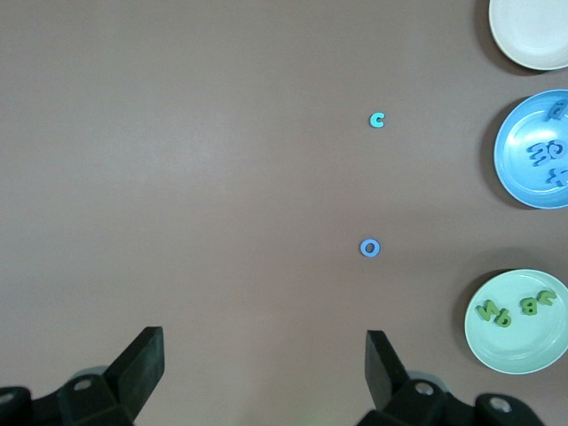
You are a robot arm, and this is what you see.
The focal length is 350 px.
Does the surface at (x=116, y=386) lie farther from the camera than the empty beige plate @ (x=532, y=36)? Reply YES or NO.
Answer:
NO
Say how far the empty beige plate @ (x=532, y=36) is from the surface at (x=290, y=51). Roughly is fine.
Answer:
roughly 41 cm
In this picture, how far from the camera is the surface at (x=219, y=341)? Roughly is fine.
Answer:
roughly 66 cm
